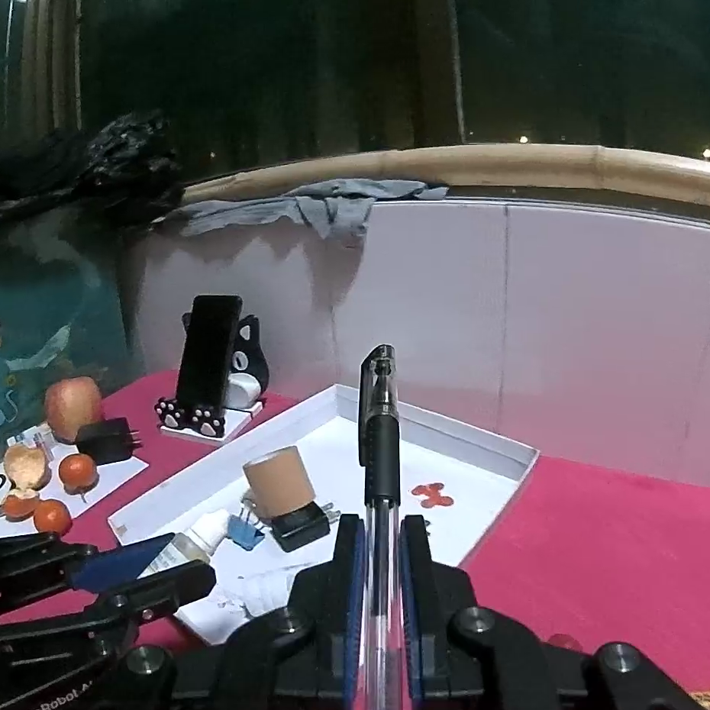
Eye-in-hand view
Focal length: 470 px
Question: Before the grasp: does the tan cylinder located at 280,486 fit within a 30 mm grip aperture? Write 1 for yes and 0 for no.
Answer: 0

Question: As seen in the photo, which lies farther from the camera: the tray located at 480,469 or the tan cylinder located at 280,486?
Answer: The tray

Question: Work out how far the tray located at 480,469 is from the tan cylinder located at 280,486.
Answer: 197 mm

